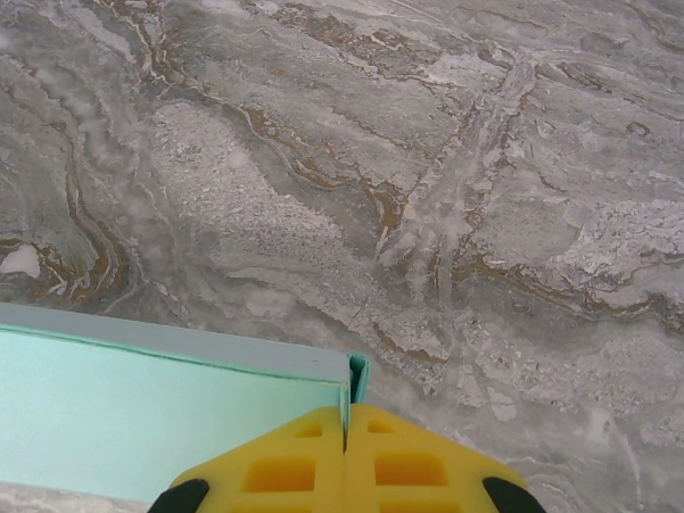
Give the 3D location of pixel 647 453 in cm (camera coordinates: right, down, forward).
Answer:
(14.3, 9.3, 20.6)

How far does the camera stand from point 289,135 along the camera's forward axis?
274mm

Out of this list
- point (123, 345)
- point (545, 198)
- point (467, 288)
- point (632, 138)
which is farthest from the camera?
point (632, 138)

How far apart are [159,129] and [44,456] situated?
21.5cm

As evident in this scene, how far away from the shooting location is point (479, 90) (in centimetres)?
29.8

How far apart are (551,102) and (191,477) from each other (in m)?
0.312

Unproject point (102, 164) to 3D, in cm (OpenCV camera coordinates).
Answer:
(-14.1, -5.4, 26.0)

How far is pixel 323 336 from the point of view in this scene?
223mm

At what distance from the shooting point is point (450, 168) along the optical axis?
0.884 ft

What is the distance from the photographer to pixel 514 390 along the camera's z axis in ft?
0.708

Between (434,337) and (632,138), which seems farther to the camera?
(632,138)

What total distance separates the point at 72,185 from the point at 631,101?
0.359 metres

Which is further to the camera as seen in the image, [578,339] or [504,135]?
[504,135]

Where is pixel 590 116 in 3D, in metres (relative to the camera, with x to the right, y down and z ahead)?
(0.163, -0.092, 0.292)

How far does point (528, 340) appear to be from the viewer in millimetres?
227

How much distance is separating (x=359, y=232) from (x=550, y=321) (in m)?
0.111

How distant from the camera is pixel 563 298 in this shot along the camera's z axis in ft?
0.779

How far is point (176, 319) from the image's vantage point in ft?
0.733

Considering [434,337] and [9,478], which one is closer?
[9,478]

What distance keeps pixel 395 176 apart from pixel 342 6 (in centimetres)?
15.3

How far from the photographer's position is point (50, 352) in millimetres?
97

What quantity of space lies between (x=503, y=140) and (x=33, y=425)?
0.274m

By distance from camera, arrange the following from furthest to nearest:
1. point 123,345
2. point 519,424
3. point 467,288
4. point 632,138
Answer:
point 632,138
point 467,288
point 519,424
point 123,345
